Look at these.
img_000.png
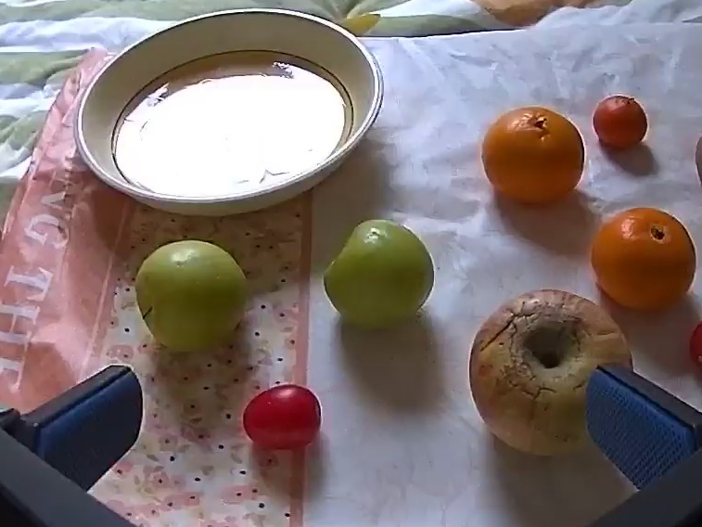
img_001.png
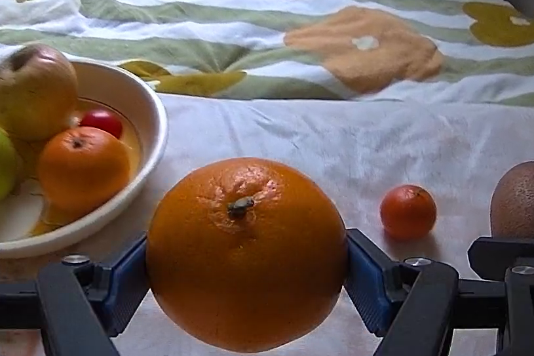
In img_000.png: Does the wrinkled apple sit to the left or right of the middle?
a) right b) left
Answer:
a
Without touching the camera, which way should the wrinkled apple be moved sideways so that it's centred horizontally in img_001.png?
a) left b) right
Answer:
b
